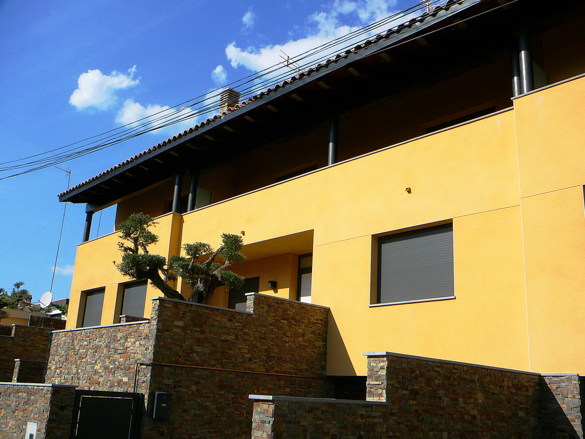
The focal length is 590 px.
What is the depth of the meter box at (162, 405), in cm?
894.2
